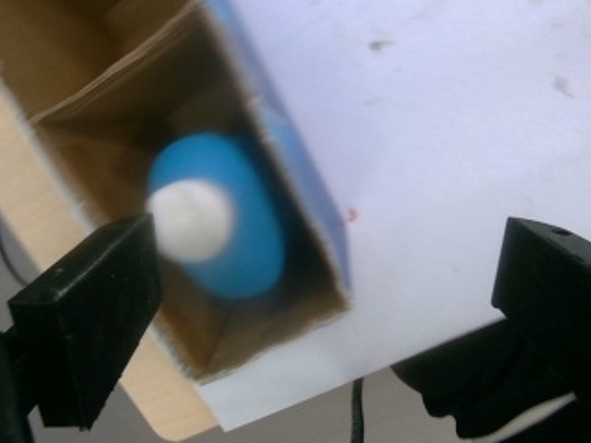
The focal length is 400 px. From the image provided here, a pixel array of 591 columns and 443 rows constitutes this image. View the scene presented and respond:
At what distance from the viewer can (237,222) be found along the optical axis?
165mm

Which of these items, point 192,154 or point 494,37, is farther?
point 494,37

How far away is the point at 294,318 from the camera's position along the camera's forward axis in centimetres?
21.1

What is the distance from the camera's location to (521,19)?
0.297m

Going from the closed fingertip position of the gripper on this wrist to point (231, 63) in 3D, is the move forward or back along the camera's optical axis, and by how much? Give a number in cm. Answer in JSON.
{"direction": "forward", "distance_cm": 5.3}

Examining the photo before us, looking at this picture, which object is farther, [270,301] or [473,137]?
[473,137]

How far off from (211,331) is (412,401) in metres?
0.998

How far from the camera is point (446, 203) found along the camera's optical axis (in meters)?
0.333

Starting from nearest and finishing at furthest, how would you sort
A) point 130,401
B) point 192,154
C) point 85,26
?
point 192,154, point 85,26, point 130,401

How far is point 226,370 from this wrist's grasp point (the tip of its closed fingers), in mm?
123

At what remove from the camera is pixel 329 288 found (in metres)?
0.216

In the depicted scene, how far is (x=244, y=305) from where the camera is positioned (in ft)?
0.891

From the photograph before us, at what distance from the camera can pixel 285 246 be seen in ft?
0.653

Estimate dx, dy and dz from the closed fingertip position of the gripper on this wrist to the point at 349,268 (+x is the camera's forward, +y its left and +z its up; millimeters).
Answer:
(239, -40, -35)

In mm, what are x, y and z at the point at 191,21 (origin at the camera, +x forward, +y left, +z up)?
(167, 44, 85)

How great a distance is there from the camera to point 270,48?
1.030 ft

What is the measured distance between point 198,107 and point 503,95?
0.240m

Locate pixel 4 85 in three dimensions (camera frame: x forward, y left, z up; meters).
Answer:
(0.176, 0.132, 0.062)

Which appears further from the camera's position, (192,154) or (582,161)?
(582,161)

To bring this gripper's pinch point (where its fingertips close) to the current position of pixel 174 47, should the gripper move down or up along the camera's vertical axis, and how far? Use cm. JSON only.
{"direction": "up", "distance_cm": 8.8}

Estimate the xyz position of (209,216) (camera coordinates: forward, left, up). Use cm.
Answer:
(15.2, 3.3, 0.2)

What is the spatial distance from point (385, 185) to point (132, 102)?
7.95 inches

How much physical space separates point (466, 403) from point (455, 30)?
1.330ft

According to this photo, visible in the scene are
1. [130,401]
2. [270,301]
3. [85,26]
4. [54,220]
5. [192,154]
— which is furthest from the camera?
[130,401]

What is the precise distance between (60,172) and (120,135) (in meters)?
0.069

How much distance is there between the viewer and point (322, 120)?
0.324 m

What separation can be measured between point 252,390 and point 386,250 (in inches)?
7.49
